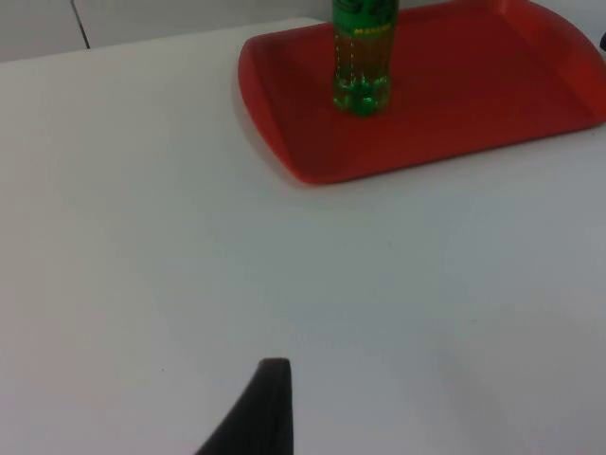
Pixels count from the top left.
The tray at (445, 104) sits 24.7 inches from the camera.
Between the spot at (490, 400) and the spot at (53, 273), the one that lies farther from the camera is the spot at (53, 273).
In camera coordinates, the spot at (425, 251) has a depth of 19.8 inches.
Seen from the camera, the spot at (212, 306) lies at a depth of 18.5 inches.
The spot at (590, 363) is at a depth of 17.0 inches.
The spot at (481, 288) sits 18.8 inches from the camera.
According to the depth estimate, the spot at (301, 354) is 17.3 inches from the camera.
